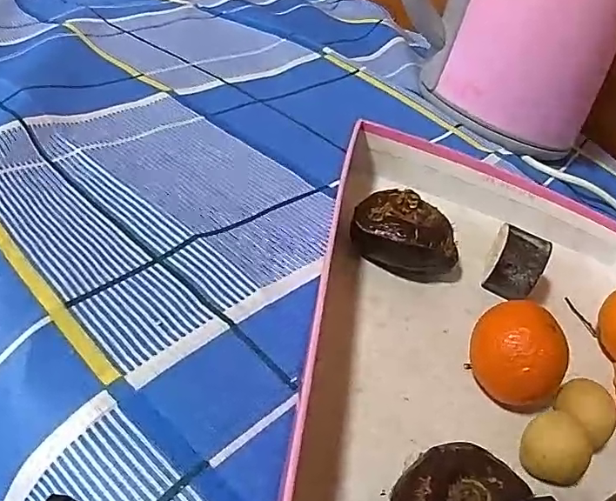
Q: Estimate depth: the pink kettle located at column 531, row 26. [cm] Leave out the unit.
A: 34.1
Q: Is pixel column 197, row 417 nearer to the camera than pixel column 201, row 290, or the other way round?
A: pixel column 197, row 417
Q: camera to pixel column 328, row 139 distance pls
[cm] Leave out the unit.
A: 33.1
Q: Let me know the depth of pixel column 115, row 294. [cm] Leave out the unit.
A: 18.8
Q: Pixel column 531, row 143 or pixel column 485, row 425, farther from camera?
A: pixel column 531, row 143
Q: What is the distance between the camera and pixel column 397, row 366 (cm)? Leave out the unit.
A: 19.4
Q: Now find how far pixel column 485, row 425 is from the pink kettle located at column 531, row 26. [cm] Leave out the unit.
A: 29.6
